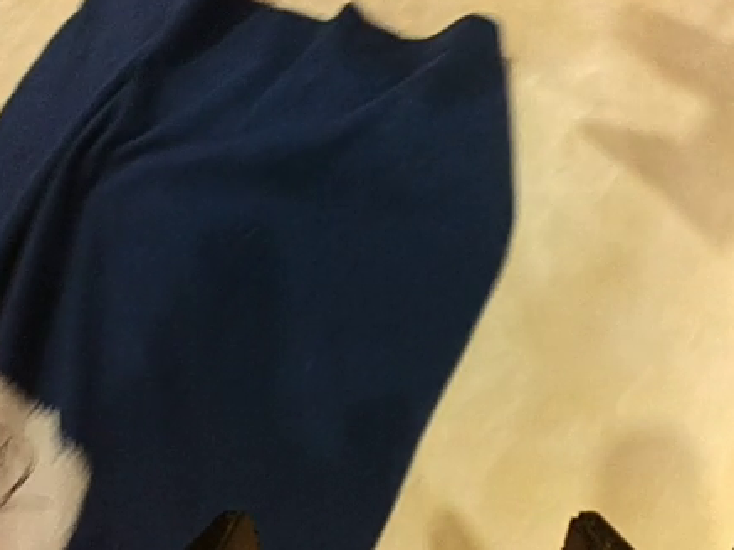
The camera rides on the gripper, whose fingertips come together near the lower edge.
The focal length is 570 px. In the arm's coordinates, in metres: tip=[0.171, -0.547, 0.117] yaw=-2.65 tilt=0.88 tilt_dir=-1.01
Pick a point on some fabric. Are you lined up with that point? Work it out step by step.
Fabric: pixel (193, 291)
Spot straight below the gripper: (433, 524)
Offset right in the picture ≈ -0.103 m
Offset up in the picture ≈ 0.093 m
Picture right, in the arm's axes = (cos(yaw), sin(yaw)) = (cos(-2.65), sin(-2.65)) = (-0.882, -0.472)
Picture up, in the arm's axes = (-sin(yaw), cos(yaw)) = (0.472, -0.882)
Move = offset right × picture right + offset up × picture up = -0.103 × (-0.882, -0.472) + 0.093 × (0.472, -0.882) = (0.135, -0.033) m
Goal = tip + move = (0.171, -0.547) + (0.135, -0.033) = (0.306, -0.580) m
Distance to move = √(0.135² + (-0.033)²) = 0.139 m
Lined up (within 0.02 m)? 0.139 ≥ 0.02, so no
